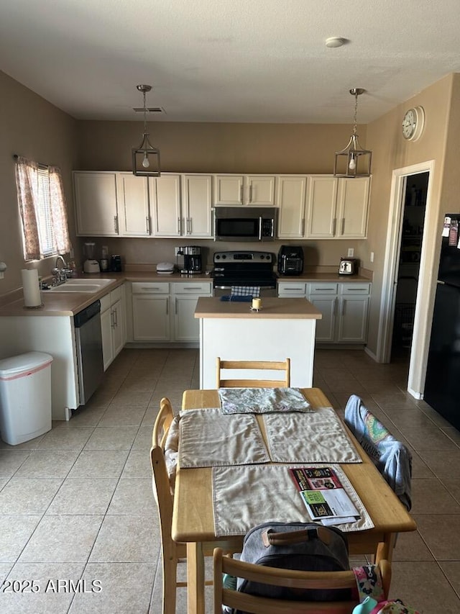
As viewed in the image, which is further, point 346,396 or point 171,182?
point 171,182

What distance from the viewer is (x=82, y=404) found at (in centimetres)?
345

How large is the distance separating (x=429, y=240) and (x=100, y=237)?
12.7 feet

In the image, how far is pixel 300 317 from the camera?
327cm

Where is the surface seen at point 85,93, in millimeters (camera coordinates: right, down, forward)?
(-1371, -2013, 3996)

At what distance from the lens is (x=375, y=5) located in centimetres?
221

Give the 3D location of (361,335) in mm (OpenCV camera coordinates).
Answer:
(1609, 344, 5180)

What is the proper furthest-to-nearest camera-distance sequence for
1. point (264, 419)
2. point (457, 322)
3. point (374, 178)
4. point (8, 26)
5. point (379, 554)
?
point (374, 178) > point (457, 322) > point (8, 26) > point (264, 419) > point (379, 554)

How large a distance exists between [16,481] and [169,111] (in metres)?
3.90

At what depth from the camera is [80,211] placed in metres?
5.11

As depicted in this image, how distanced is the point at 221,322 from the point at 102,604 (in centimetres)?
198

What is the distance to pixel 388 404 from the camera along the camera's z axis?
3725 millimetres

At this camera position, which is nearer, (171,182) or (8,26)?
(8,26)

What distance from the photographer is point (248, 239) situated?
5188 mm

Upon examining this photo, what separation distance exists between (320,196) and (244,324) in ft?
8.30

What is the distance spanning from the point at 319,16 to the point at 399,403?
9.89 ft

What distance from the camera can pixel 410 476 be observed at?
149 cm

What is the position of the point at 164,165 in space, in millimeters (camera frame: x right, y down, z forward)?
(-832, -1783, 5344)

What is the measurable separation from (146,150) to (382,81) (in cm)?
206

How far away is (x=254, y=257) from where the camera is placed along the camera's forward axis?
5.35m

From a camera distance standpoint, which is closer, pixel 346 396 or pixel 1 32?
pixel 1 32

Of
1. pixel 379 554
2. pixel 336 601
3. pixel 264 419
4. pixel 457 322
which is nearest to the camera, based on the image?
pixel 336 601

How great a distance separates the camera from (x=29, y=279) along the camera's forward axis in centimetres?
327
